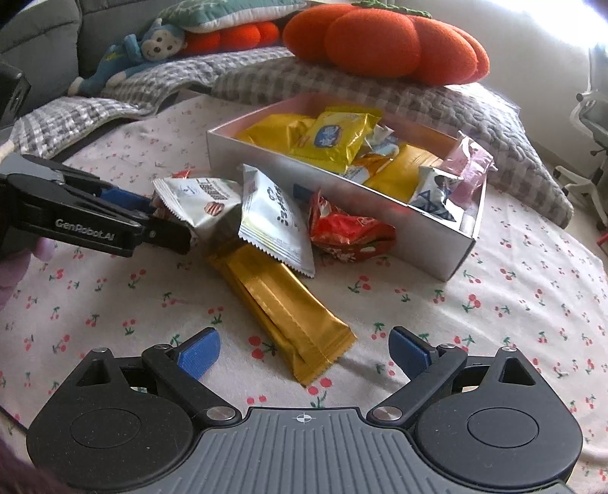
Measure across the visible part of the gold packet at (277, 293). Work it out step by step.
True size ≈ 9.1 cm
Endpoints: (241, 244), (331, 365)
Size in the image = √((331 - 241)² + (365 - 244)²) = 151 px
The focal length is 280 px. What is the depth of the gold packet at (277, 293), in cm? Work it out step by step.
Distance = focal length · true size / size in the image = 280 · 9.1 / 151 = 16.9 cm
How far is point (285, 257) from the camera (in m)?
0.168
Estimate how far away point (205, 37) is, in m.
0.524
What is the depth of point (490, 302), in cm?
18.4
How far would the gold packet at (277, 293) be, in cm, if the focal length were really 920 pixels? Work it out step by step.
Distance = focal length · true size / size in the image = 920 · 9.1 / 151 = 55.4 cm
